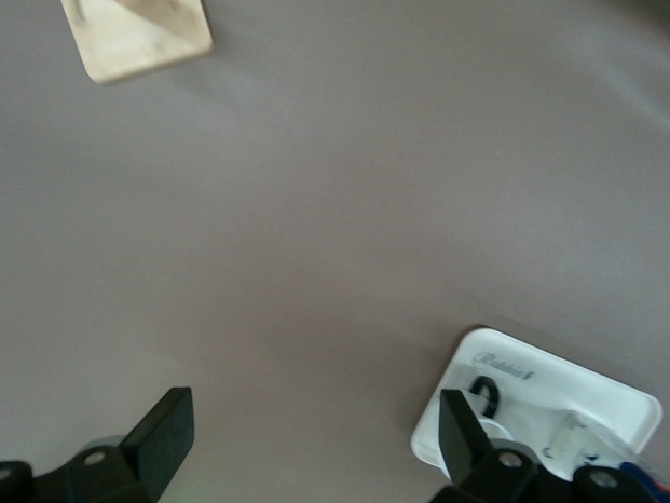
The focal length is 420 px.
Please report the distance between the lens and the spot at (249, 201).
55.2 cm
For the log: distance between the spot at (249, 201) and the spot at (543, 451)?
55.3 cm
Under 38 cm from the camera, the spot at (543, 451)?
No
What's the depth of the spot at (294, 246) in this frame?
56.1 cm
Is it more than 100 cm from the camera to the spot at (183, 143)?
No
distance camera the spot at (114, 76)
52.1 cm
